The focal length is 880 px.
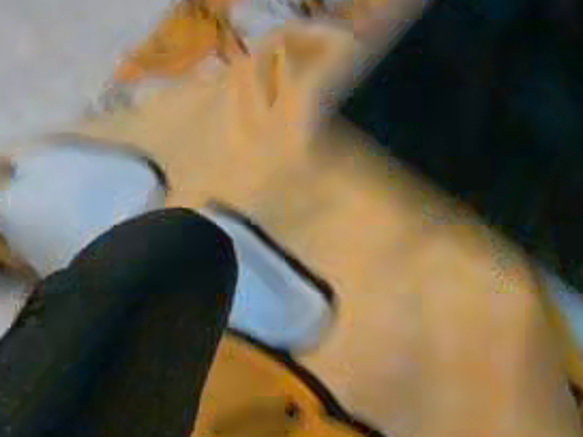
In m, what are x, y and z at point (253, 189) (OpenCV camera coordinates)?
(-0.019, -0.016, 0.479)

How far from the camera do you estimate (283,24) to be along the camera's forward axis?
889mm

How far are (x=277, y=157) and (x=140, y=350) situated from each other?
42.1 cm

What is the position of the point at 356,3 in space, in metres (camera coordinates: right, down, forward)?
(0.068, -0.222, 0.886)

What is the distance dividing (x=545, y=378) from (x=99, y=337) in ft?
0.997

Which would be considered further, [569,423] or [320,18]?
[320,18]

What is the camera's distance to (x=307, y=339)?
15.87 inches

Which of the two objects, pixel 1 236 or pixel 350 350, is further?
pixel 1 236

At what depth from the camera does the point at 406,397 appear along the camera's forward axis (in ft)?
1.201

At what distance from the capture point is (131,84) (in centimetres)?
86.3

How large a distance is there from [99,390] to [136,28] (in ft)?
3.295

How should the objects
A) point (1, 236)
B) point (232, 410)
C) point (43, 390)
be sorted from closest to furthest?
point (43, 390)
point (232, 410)
point (1, 236)

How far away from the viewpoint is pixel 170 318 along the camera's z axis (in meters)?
0.086

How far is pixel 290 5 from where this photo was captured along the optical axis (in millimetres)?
930

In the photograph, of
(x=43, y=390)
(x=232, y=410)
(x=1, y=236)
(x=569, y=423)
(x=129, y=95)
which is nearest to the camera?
(x=43, y=390)

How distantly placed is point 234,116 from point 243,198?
0.147 metres

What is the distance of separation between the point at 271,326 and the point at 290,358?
0.072 feet

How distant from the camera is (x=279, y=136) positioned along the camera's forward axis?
0.515 m

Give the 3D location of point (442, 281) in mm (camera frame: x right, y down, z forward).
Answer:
(71, 30, 402)

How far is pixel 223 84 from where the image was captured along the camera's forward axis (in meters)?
0.647

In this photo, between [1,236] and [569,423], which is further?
[1,236]

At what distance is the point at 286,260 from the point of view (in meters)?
0.441

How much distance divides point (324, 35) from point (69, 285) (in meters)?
0.575
